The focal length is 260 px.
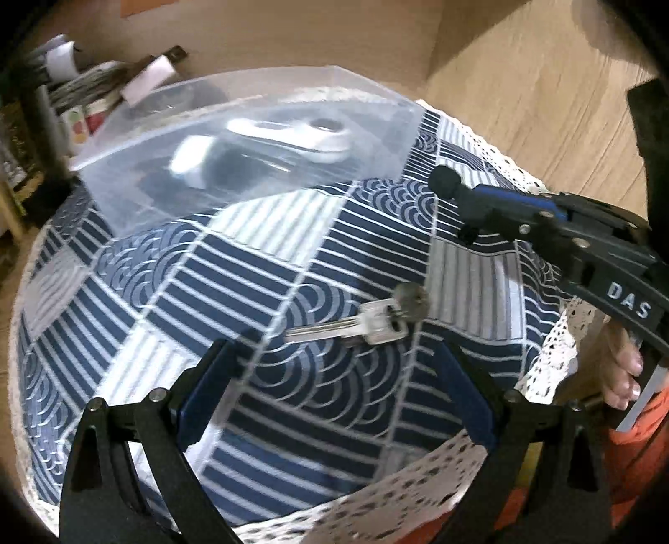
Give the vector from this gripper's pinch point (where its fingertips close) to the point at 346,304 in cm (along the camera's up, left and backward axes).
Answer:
(1.6, -0.7, -1.0)

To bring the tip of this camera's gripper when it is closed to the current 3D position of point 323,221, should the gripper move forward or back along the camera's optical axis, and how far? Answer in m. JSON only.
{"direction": "forward", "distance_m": 0.044}

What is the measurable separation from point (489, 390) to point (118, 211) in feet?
0.727

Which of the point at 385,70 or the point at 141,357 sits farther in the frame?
the point at 385,70

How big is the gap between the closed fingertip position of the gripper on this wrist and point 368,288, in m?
0.036

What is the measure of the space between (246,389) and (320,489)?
0.058m

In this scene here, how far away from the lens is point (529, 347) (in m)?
0.116

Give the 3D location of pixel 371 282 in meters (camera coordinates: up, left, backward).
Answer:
(-0.007, -0.022, -0.152)

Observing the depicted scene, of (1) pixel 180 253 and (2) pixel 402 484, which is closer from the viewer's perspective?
(2) pixel 402 484

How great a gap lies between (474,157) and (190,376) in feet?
1.263

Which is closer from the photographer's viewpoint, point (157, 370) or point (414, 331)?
point (157, 370)

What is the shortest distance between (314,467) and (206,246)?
13.9 cm

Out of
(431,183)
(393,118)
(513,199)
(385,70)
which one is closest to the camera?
(513,199)

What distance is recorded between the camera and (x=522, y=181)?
10.52 inches

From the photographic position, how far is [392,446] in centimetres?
9.6

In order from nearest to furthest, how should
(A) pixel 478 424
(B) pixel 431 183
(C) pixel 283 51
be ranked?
1. (A) pixel 478 424
2. (B) pixel 431 183
3. (C) pixel 283 51

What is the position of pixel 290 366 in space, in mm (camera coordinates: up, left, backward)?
(-46, 21, -116)

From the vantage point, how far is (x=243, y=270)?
5.70 inches

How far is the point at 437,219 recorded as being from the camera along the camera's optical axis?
0.197 metres

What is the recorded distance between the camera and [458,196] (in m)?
0.120

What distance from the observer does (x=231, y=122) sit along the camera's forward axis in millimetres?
122

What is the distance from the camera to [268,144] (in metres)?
0.148

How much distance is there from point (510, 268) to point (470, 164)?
0.576 feet

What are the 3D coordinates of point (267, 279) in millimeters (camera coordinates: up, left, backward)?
(-5, 38, -143)

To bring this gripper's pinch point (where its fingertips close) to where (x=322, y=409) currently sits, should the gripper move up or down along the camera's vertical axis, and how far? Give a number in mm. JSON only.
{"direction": "down", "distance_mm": 28}

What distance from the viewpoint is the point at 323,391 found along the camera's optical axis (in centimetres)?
11.0
